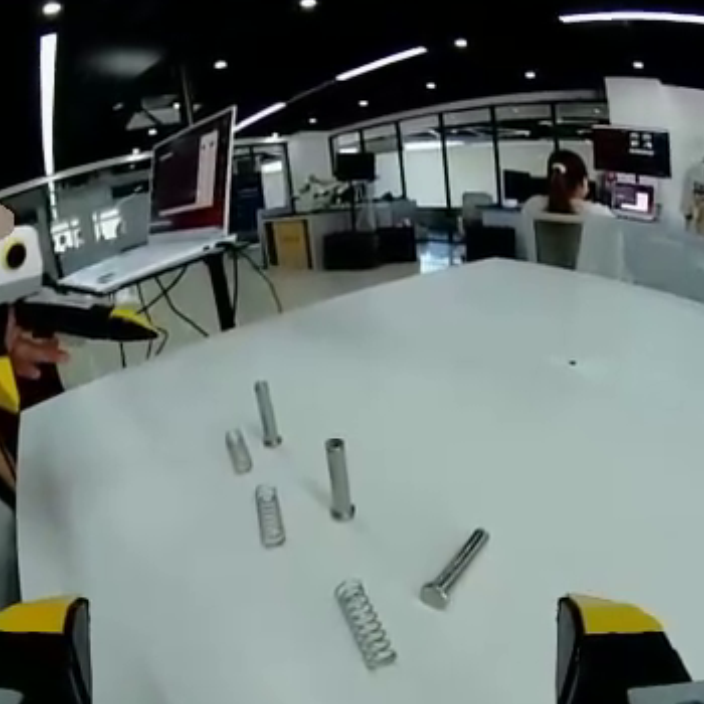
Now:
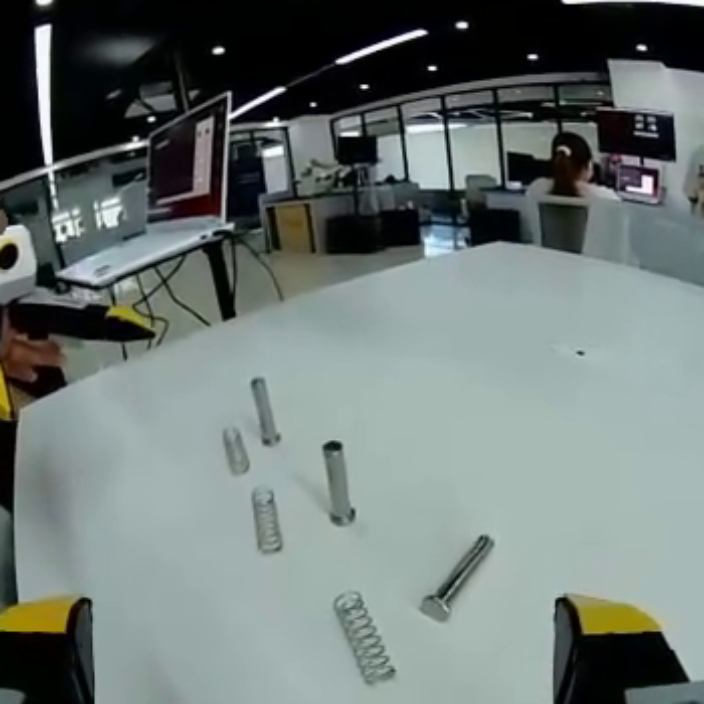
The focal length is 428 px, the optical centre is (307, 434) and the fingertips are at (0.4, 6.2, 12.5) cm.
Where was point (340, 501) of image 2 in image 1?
[341, 497]
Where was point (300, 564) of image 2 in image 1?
[302, 558]
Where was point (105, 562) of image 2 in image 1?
[106, 560]
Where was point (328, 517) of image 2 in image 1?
[329, 514]
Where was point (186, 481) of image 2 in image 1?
[189, 480]
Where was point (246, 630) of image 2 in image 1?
[249, 620]
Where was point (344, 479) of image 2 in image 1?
[345, 476]
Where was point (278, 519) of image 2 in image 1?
[281, 515]
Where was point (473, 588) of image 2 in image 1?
[470, 578]
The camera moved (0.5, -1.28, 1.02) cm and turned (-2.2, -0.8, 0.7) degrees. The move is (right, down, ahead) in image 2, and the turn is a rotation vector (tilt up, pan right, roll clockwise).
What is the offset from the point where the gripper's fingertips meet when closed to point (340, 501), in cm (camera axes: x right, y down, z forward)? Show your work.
Match in image 1: (341, 497)
Lens distortion: small
Corrected for the turn = (341, 497) rotated by (2.2, 0.8, -0.7) degrees = (348, 480)
Disparity in y = 480 - 501 = -21 px
Pixels from centre = 480 - 434 = 46 px
Depth = (focal length * move down - pixels from centre * move ahead) / disparity = (428 * (-1.28) - 46 * 1.02) / (-21) = (-547.84 - 46.92) / (-21) = -594.76 / (-21) = 28.3 cm
Right of the camera = (x - centre x) * depth / focal length = (340 - 307) * 28.3 / 428 = 2.2 cm
Down from the camera = (y - centre y) * depth / focal length = (501 - 434) * 28.3 / 428 = 4.4 cm
From the fingertips = (right, down, depth) - fingertips = (2.2, 4.4, 28.3) - (0.4, 6.2, 12.5) = (1.8, -1.8, 15.8) cm
Between the fingers? no
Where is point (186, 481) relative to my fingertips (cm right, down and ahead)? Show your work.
Match in image 1: (189, 480)
Lens distortion: too large to triangulate
Depth by eye ~ 35.7 cm
Right of the camera ~ -10.5 cm
Down from the camera ~ 4.1 cm
From the fingertips = (right, down, depth) - fingertips = (-10.5, 4.1, 35.7) - (0.4, 6.2, 12.5) = (-10.9, -2.1, 23.2) cm
Between the fingers? no
